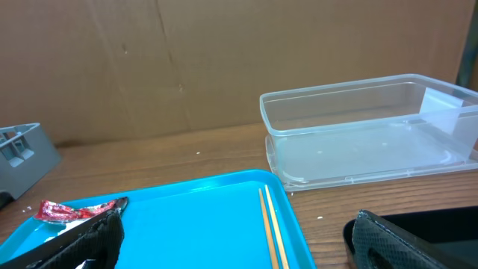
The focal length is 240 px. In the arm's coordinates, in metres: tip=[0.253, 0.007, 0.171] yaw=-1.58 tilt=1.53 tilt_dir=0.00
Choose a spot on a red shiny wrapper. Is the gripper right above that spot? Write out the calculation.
Red shiny wrapper: at (55, 213)
Spot straight below the gripper: below the picture
Gap right in the picture ≈ -0.304 m
Gap up in the picture ≈ 0.201 m
Picture right, in the arm's axes = (cos(yaw), sin(yaw)) = (cos(-1.58), sin(-1.58)) = (-0.009, -1.000)
Picture up, in the arm's axes = (-sin(yaw), cos(yaw)) = (1.000, -0.009)
Move = gap right × picture right + gap up × picture up = -0.304 × (-0.009, -1.000) + 0.201 × (1.000, -0.009) = (0.204, 0.302) m
Target = tip + move = (0.253, 0.007) + (0.204, 0.302) = (0.457, 0.309) m
Distance to move = √(0.204² + 0.302²) = 0.364 m
Lined up (within 0.02 m)? 0.364 ≥ 0.02, so no
